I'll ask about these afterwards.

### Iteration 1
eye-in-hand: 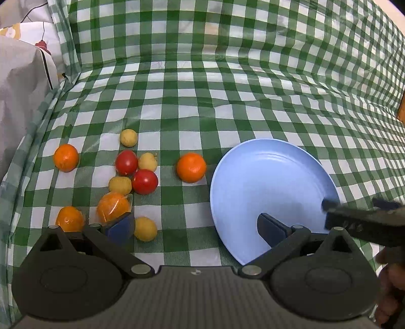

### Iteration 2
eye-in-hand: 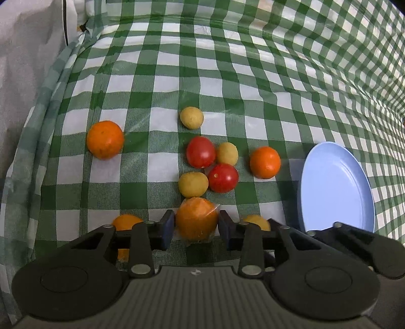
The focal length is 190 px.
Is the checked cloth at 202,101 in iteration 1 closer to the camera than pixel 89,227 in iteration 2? No.
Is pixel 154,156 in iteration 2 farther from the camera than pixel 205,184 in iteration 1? No.
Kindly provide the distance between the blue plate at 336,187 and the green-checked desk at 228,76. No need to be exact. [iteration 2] Approximately 24 cm.
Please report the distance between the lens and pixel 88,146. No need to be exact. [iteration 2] Approximately 16 cm.
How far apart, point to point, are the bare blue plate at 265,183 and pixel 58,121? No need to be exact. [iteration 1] Approximately 36 cm.
